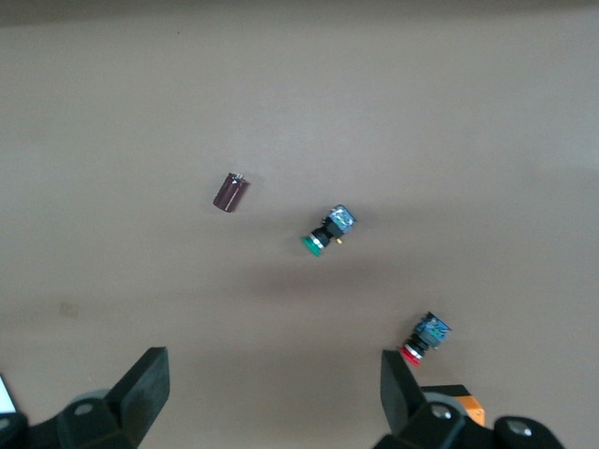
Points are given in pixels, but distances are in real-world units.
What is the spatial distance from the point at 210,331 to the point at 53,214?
29.6cm

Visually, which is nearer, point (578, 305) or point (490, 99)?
point (490, 99)

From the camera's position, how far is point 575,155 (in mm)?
526

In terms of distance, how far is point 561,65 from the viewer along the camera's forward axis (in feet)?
1.669

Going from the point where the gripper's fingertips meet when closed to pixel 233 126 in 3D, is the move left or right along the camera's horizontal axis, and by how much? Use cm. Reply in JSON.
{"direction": "left", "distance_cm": 8.8}

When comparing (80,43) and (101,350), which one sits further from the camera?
(101,350)

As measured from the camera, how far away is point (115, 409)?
11.3 centimetres

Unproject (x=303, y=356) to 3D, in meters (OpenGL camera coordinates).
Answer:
(0.003, -0.207, -0.570)

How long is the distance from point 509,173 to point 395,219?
0.591 ft

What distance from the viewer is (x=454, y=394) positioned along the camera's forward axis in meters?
0.557

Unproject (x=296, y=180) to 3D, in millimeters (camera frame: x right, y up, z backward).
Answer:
(-8, 67, -533)

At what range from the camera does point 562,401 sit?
57.7 cm

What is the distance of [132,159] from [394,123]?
38.6cm

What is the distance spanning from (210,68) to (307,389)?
1.673 feet

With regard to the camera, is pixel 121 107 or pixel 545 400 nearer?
pixel 121 107

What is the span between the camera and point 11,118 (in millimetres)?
524

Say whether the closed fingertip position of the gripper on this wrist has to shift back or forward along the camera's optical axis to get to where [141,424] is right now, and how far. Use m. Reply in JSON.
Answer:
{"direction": "back", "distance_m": 0.038}

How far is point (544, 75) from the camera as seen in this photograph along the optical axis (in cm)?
51.1

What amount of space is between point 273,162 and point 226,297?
0.220 m

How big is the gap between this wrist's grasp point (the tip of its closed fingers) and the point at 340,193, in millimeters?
392

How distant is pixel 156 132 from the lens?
20.67 inches

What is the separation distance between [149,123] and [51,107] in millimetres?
145

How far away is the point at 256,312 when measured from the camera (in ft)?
1.841

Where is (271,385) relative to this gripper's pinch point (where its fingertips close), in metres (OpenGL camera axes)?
(-0.037, -0.196, -0.413)

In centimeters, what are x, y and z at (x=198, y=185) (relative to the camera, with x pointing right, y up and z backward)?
(-15.2, 6.0, -53.5)
